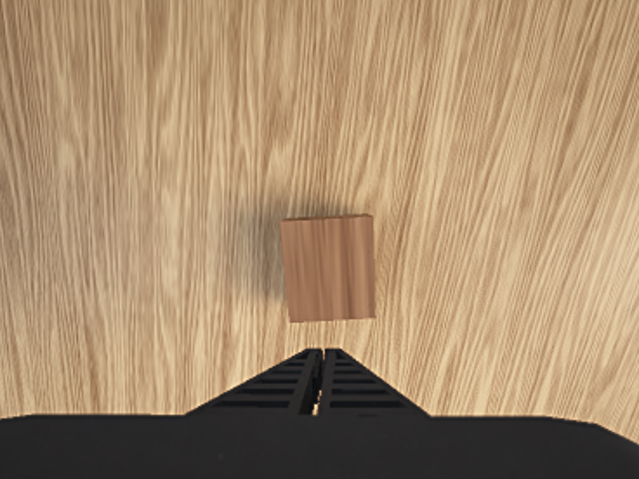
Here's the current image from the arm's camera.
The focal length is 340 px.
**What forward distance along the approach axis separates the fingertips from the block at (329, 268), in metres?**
Estimated 0.046 metres.

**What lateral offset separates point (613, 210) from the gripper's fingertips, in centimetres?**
About 17.4 centimetres to the right.

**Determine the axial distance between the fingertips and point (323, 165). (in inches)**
Approximately 3.1 inches.

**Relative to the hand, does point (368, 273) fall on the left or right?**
Should be right.

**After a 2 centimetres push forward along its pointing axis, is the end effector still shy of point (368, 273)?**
Yep.

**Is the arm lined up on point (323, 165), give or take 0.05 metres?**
Nope.

